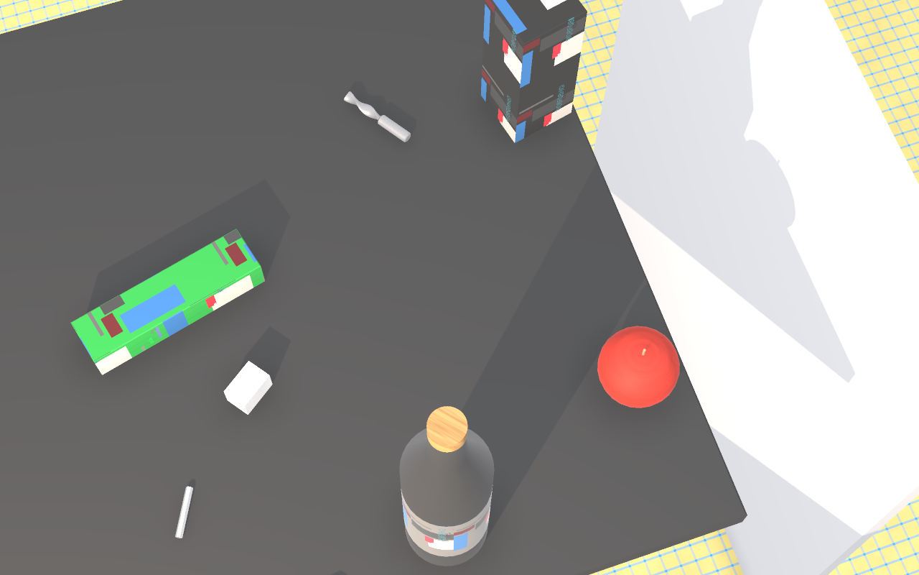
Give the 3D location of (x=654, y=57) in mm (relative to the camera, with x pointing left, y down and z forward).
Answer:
(-248, -292, 1897)

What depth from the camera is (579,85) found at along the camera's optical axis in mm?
2559

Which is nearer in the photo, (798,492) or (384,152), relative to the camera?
(384,152)

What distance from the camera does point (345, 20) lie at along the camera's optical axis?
61.96 inches

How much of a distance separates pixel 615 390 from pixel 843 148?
322mm

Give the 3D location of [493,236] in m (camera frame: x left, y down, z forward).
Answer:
(-0.034, -0.051, 1.479)

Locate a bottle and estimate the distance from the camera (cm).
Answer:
[446,489], 115.7 cm

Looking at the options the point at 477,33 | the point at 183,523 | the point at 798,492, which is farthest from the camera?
the point at 798,492

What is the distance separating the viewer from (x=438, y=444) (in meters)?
1.085

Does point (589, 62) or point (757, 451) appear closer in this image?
point (757, 451)

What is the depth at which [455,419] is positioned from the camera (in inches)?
42.93

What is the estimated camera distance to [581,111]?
2.539m

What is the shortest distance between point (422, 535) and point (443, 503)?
0.108 meters

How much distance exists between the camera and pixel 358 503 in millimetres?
1373

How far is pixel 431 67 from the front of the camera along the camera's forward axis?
155.3cm

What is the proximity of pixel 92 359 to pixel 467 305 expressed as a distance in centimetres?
35.7

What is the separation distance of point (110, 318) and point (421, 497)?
0.399m

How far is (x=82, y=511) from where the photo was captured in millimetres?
1368
